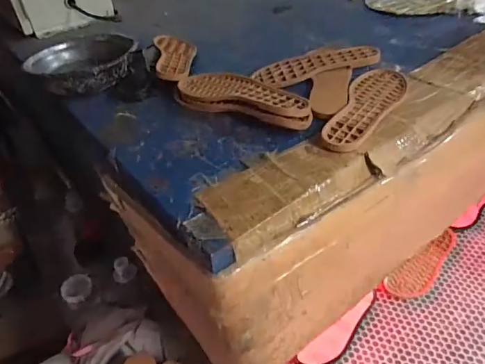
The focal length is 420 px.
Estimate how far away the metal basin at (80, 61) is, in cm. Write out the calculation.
Edge pixels: (22, 64), (136, 50)
True size ≈ 23.7 cm
Size in pixels = sqrt((136 - 22)^2 + (64 - 50)^2) = 115 px
Distance from the camera = focal length * true size / size in pixels = 420 * 23.7 / 115 = 86.6 cm
